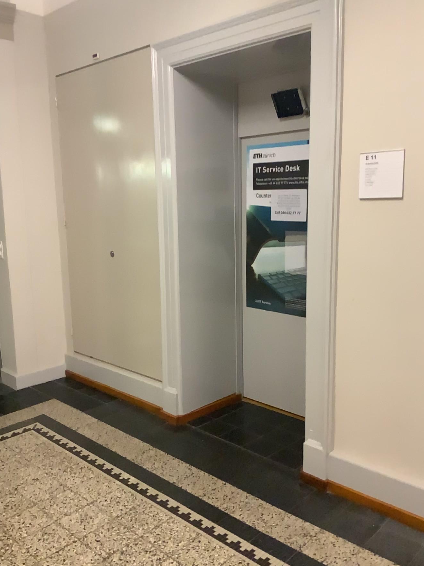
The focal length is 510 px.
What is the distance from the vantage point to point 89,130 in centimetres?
392

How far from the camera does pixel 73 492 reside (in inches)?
107

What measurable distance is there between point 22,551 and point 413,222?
228 cm

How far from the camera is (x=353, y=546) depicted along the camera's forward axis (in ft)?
7.49

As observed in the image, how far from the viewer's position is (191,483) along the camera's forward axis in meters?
2.80

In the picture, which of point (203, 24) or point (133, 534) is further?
point (203, 24)

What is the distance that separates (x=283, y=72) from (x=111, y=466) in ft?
8.57

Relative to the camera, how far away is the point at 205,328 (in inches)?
146

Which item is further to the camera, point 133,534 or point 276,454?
point 276,454

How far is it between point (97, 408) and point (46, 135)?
223 cm

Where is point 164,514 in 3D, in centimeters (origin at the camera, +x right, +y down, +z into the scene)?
(-23, 114, 253)

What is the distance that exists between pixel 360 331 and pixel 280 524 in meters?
1.00

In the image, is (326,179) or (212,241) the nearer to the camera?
(326,179)

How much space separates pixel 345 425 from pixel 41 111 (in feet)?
10.9

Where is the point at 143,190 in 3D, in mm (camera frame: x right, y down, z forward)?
(-478, -638, 3553)

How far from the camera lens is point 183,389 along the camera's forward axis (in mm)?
3579

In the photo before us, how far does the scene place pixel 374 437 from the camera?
2564 mm

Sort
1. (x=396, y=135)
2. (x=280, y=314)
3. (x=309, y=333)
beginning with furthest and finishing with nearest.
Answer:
(x=280, y=314) → (x=309, y=333) → (x=396, y=135)

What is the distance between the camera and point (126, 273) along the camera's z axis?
382cm

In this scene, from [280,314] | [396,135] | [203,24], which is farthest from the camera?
[280,314]

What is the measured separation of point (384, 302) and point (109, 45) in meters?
2.60

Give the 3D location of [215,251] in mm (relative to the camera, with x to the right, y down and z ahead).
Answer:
(25, -226, 3673)

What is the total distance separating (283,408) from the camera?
376 cm
